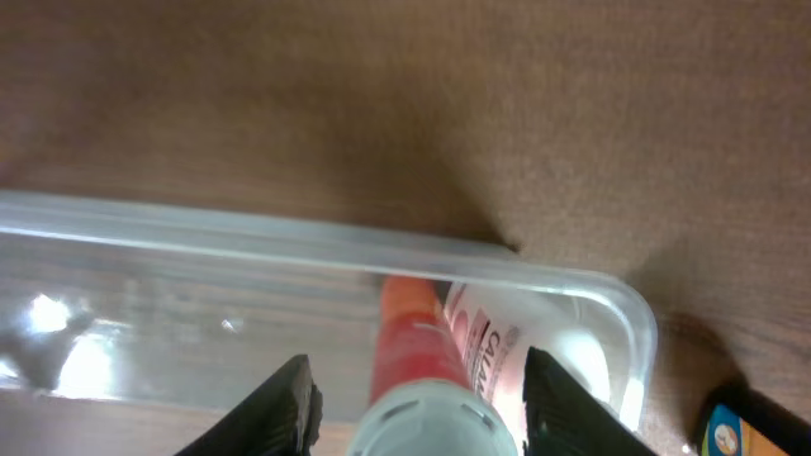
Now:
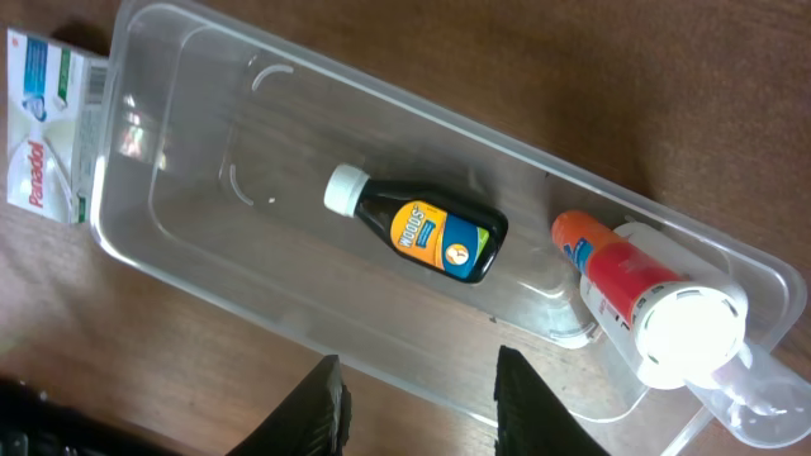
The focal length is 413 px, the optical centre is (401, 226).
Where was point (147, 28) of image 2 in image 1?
out of view
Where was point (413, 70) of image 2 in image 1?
[157, 162]
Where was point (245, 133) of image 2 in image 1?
out of view
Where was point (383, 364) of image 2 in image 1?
out of view
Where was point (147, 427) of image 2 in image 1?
out of view
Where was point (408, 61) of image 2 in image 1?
[148, 154]
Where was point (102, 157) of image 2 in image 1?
out of view
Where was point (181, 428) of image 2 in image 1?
out of view
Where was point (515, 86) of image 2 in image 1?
[280, 146]
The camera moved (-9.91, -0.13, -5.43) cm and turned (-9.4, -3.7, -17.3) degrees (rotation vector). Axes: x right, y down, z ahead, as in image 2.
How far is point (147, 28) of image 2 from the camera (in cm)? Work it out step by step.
Match in image 1: out of view, so can't triangulate
Estimated depth ≈ 18.1 cm
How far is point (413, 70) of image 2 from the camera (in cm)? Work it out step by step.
Match in image 1: (157, 162)
Lens distortion: small
With the camera's turn undone = (157, 162) rotated by (9.4, 3.7, 17.3) degrees = (220, 26)
Shift in x = 220 − 413 = -193 px
Pixels from centre = 220 − 401 = -181 px
Depth = (focal length × move right − pixels from centre × move ahead) ÷ shift = (413 × (-9.91) − (-181) × (-5.43)) ÷ (-193) = (-4092.83 − 982.83) ÷ (-193) = -5075.66 ÷ (-193) = 26.3 cm
